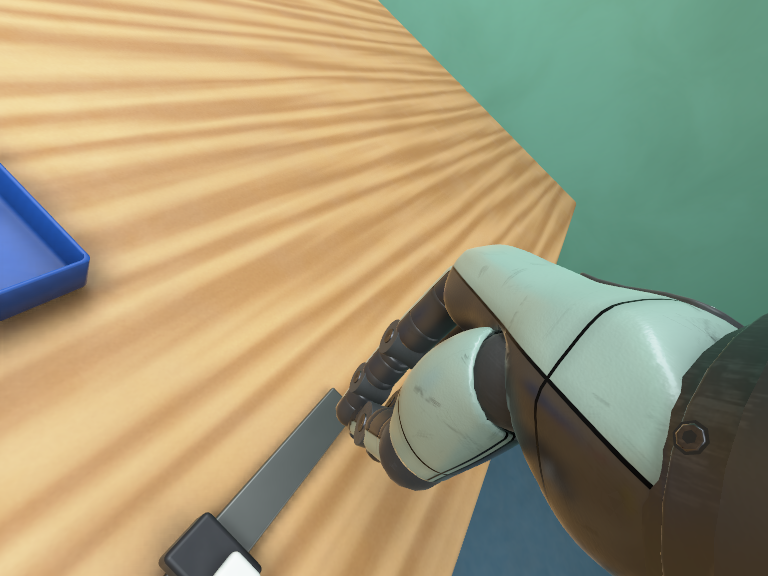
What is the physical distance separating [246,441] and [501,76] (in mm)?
1978

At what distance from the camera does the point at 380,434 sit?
5.08 inches

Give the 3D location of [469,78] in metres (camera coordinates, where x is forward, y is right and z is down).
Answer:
(1.879, 0.402, -0.985)

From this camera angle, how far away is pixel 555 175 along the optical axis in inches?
74.44

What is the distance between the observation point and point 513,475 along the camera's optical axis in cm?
142.5

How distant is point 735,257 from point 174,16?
2.145 meters

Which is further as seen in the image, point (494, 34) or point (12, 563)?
point (494, 34)

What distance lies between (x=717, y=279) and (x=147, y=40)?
7.223 feet

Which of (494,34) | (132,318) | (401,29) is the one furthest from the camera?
(494,34)

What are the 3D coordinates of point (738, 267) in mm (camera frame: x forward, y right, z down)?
(1716, 1522, -88)

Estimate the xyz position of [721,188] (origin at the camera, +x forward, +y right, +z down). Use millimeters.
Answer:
(1625, 1373, -405)

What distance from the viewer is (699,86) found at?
4.993ft

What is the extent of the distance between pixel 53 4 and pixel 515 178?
2.626ft

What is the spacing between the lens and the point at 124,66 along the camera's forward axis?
1.312ft

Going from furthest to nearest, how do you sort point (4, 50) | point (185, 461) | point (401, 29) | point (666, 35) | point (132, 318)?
point (666, 35)
point (401, 29)
point (4, 50)
point (132, 318)
point (185, 461)

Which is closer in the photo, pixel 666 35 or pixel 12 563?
pixel 12 563

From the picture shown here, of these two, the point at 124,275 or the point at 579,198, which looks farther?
the point at 579,198

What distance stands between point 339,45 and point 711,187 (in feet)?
5.518

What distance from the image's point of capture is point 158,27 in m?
0.467

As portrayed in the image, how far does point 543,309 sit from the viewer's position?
0.260 feet

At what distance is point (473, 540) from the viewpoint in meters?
1.187

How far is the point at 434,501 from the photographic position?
0.324 meters

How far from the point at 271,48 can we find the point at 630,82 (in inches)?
63.61
